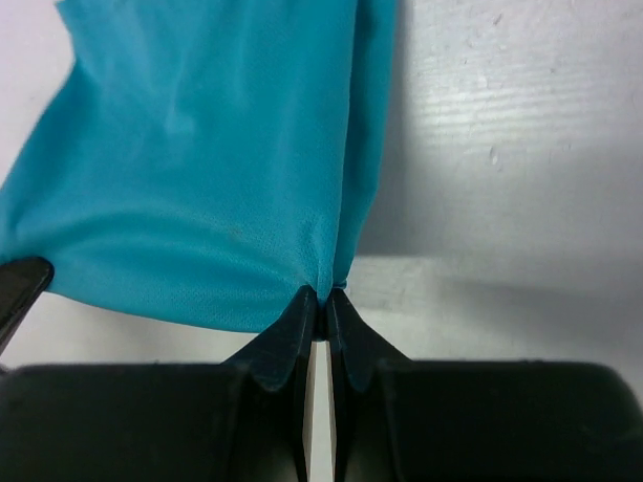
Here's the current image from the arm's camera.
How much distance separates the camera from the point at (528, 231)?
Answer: About 164 millimeters.
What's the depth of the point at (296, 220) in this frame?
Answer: About 164 millimeters.
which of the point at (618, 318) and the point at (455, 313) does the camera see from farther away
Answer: The point at (455, 313).
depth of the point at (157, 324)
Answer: About 301 millimeters.
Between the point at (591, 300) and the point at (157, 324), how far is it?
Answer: About 268 millimeters.
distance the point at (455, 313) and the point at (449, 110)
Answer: About 89 millimeters.
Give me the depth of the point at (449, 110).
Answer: About 171 millimeters.
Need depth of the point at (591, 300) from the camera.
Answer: About 157 millimeters.
